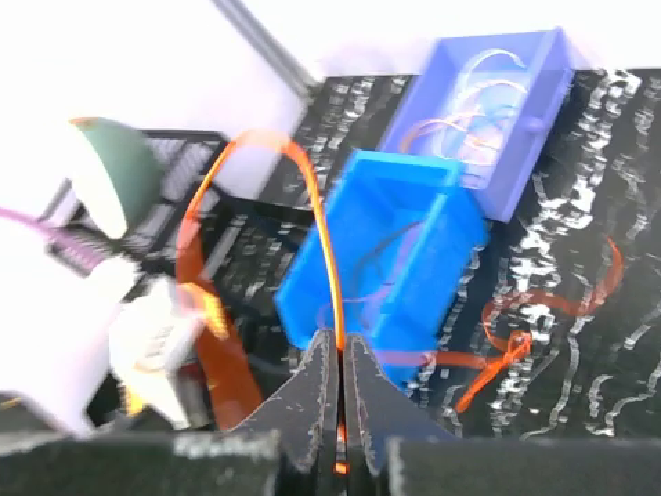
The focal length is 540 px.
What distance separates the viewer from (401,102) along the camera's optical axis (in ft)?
2.712

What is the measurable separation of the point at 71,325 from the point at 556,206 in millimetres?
692

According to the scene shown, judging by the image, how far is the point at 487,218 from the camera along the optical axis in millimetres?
628

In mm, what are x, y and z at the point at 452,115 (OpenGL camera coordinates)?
(167, 180, -740)

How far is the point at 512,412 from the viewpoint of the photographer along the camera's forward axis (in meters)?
0.513

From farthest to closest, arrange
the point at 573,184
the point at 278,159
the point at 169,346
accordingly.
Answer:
the point at 278,159 > the point at 573,184 > the point at 169,346

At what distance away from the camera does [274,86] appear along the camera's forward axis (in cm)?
97.8

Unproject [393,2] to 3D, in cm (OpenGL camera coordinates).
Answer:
(8.3, 32.3, -72.0)

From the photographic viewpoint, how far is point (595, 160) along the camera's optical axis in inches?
23.29

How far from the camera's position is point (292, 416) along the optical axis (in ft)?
0.278

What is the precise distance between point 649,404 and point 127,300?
0.428 metres

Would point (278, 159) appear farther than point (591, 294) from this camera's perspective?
Yes

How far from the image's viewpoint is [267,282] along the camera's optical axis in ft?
2.637

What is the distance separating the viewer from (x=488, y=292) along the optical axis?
0.590m

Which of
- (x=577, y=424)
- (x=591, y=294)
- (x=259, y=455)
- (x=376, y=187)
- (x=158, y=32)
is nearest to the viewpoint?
(x=259, y=455)

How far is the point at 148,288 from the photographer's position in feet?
0.978

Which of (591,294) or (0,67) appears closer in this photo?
(591,294)

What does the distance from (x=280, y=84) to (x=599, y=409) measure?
75.1 cm

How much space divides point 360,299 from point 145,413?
0.401 metres

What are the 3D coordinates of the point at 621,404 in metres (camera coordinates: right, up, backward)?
(0.257, -0.138, -0.462)

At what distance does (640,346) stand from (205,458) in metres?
0.534

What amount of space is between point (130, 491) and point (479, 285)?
0.598m

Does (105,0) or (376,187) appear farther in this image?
(105,0)
